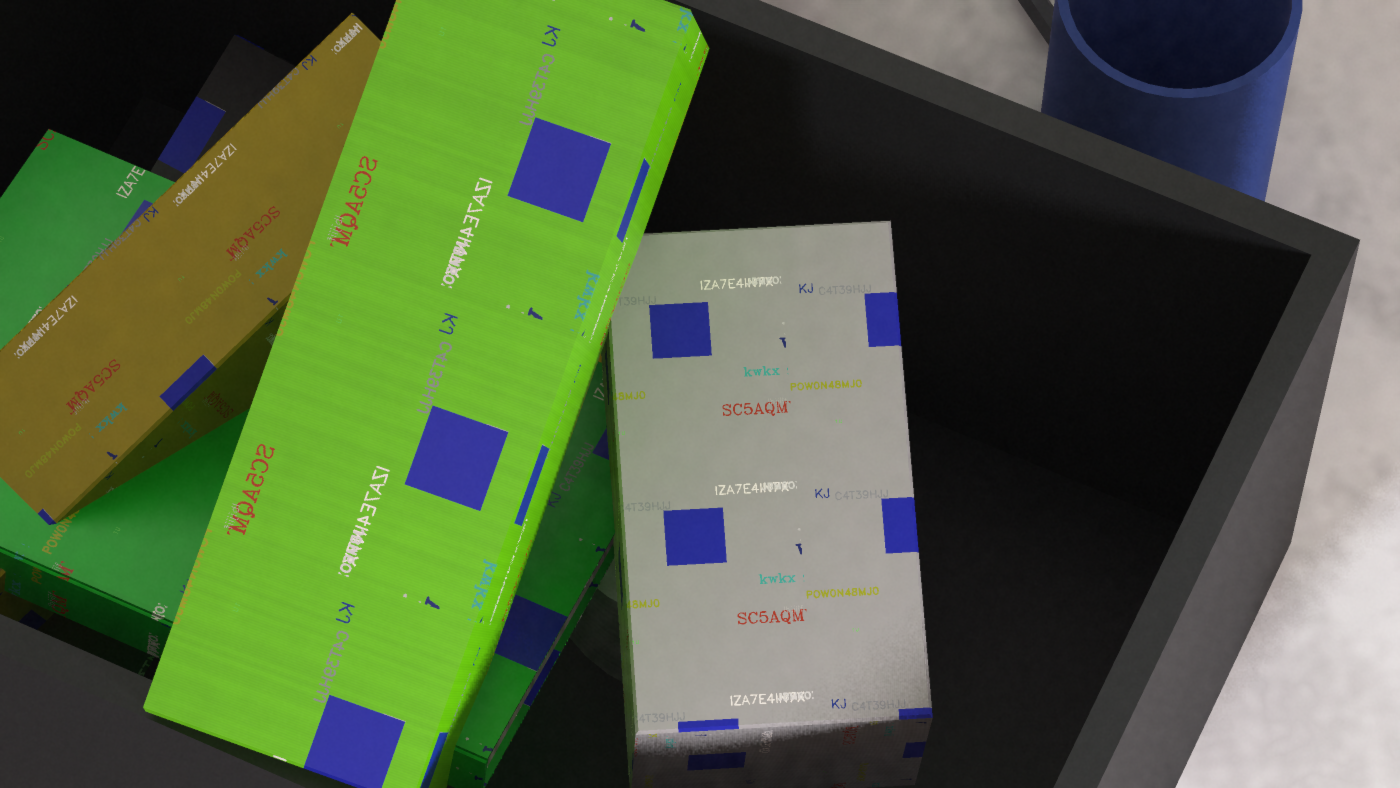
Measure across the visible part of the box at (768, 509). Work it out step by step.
Physical size: about 7.7 cm
Edges: (614, 520), (913, 500)
Apparent size = sqrt((913 - 614)^2 + (520 - 500)^2) = 300 px
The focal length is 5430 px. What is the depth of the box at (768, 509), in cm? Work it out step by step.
Depth = focal length * physical size / apparent size = 5430 * 7.7 / 300 = 139.4 cm
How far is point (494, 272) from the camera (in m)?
1.341
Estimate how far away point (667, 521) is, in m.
1.387
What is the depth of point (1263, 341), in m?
1.466
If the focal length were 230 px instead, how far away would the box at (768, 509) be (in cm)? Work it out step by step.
Depth = focal length * physical size / apparent size = 230 * 7.7 / 300 = 5.9 cm
